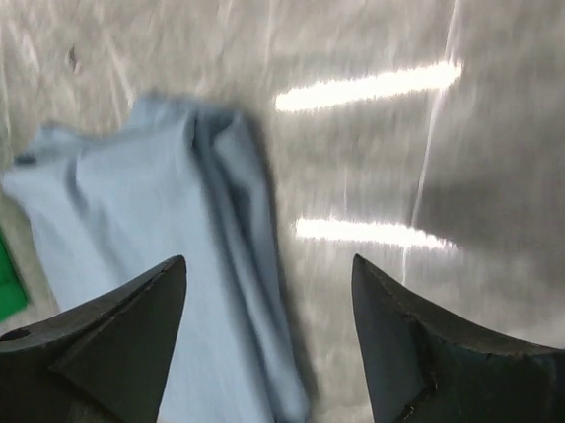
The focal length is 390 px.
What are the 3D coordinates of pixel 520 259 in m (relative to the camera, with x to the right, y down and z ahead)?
(0.087, 0.018, 0.141)

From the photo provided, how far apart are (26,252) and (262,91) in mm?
432

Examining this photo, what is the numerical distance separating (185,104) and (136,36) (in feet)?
0.16

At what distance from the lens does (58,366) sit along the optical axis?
64 mm

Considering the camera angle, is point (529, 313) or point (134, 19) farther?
point (134, 19)

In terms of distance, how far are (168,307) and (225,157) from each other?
8.7cm

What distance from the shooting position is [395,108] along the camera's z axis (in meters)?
0.15

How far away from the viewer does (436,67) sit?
0.14 m

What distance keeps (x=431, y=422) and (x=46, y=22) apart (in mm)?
323

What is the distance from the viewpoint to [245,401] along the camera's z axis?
0.23 meters

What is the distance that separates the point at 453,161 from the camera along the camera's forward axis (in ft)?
0.47

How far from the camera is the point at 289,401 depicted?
9.11 inches

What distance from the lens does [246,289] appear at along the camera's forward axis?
207 mm

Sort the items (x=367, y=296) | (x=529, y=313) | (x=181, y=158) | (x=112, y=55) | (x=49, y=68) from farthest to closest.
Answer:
(x=49, y=68)
(x=112, y=55)
(x=181, y=158)
(x=529, y=313)
(x=367, y=296)

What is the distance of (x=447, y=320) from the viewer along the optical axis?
0.277ft

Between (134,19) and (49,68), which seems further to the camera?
(49,68)

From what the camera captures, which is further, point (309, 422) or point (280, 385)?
point (309, 422)

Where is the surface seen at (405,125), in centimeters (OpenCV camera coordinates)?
(4.7, -3.3, 14.9)

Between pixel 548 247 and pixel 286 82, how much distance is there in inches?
4.78

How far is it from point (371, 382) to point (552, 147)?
9.4 cm

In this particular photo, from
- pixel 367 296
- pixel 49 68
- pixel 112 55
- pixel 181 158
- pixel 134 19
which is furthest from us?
pixel 49 68

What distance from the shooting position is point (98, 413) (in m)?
0.08

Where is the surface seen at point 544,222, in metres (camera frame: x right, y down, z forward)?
(0.090, 0.004, 0.132)
